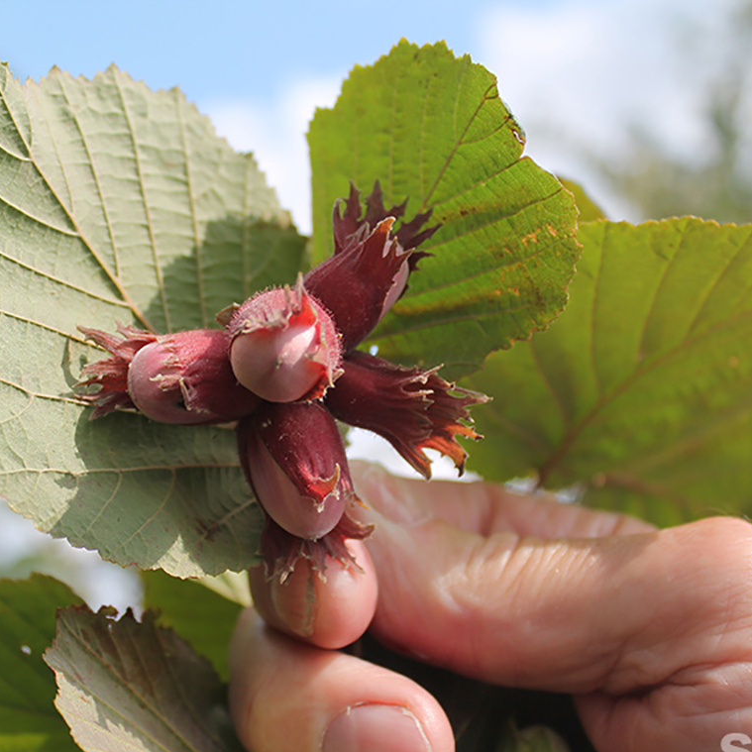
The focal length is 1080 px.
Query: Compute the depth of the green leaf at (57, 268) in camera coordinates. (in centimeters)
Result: 17.7
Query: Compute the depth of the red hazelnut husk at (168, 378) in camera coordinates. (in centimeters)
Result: 15.2
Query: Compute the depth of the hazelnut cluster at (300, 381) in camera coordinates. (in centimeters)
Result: 14.8
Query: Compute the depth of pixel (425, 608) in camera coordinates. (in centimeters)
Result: 20.0
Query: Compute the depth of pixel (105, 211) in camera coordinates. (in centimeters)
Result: 18.3
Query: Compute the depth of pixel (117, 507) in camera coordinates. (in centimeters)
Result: 16.3
